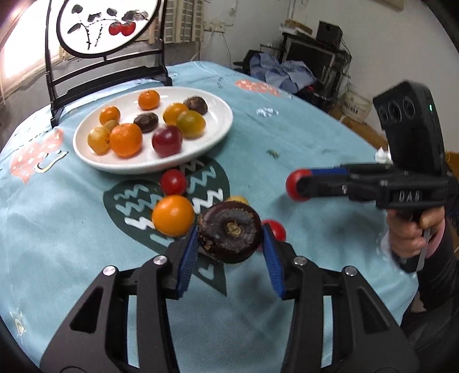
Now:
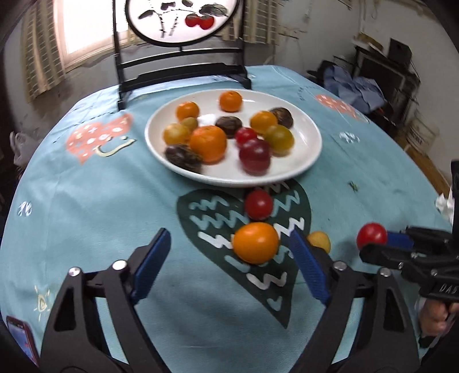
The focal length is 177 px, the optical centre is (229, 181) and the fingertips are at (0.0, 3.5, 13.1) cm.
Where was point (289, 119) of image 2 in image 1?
[203, 105]
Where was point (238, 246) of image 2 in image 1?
[156, 222]
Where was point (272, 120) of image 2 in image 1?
[183, 107]
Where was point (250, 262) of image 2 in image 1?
[172, 235]
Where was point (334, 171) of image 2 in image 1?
[252, 143]
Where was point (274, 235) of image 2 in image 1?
[187, 204]
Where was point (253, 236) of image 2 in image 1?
[167, 209]
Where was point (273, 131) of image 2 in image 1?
[184, 117]
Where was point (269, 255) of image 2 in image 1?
[186, 224]
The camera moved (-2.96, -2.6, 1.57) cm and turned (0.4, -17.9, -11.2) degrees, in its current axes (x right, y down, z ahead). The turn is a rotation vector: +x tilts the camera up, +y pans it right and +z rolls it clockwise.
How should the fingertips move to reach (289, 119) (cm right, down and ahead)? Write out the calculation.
Match in image 1: (203, 105)
Lens distortion: too large to triangulate
Depth ≈ 26.8 cm
Right of the camera ≈ 9.9 cm
Down from the camera ≈ -10.3 cm
Offset = (right, down, depth) - fingertips = (9.9, -10.3, 26.8) - (0.0, 3.5, 13.1) = (9.9, -13.8, 13.7) cm
Would the fingertips close on that exact spot? no
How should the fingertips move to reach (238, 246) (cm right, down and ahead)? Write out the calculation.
Match in image 1: (156, 222)
Lens distortion: small
Without the rotation = (156, 222) rotated by (-0.4, 17.9, 11.2) degrees = (209, 211)
Parallax in y = 211 - 246 = -35 px
Pixels from centre = 211 - 181 = 30 px
Depth = (focal length * move down - pixels from centre * move ahead) / parallax = (177 * (-2.6) - 30 * 1.57) / (-35) = (-460.2 - 47.1) / (-35) = -507.3 / (-35) = 14.5 cm
Right of the camera ≈ 0.7 cm
Down from the camera ≈ 5.6 cm
Offset = (right, down, depth) - fingertips = (0.7, 5.6, 14.5) - (0.0, 3.5, 13.1) = (0.7, 2.1, 1.4) cm
Would the fingertips close on that exact spot? no
